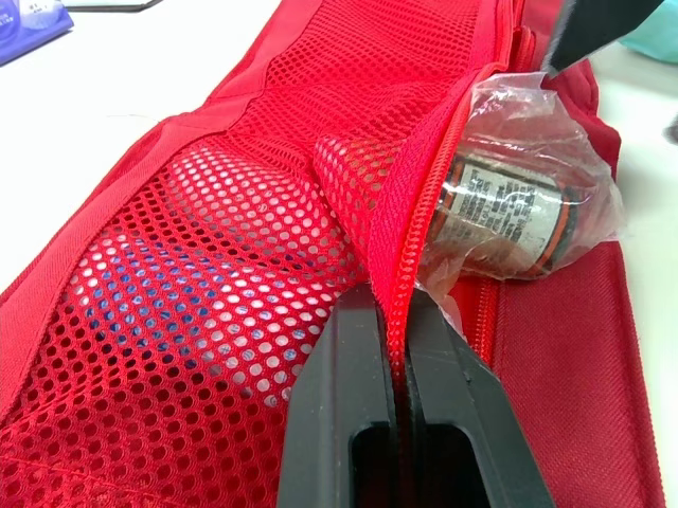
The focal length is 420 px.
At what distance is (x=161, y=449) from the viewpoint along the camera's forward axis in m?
0.081

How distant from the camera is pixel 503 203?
0.362 feet

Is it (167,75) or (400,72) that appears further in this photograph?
(167,75)

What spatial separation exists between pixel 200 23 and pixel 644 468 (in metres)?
0.355

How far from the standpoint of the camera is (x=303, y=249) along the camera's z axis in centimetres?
11.2

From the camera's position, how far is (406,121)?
0.139 m

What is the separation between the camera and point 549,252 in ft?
0.373

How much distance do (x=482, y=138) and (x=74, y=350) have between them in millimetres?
119

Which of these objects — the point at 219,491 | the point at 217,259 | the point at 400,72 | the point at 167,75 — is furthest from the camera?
the point at 167,75

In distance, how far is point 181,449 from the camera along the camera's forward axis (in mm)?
81

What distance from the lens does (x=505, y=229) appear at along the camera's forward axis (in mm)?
112

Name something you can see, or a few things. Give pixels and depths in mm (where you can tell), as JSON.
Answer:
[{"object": "plastic-wrapped vial", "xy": [507, 206], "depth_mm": 110}, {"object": "mesh pocket", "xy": [211, 243]}]

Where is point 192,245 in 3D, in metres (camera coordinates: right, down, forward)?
(-0.042, -0.003, 0.115)

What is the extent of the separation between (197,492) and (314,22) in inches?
7.99

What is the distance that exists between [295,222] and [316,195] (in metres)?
0.011

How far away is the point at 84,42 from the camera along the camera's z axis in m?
0.323

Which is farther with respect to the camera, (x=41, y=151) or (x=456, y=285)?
(x=41, y=151)

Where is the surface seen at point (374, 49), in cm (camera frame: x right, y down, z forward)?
(1.3, -9.1, 17.9)
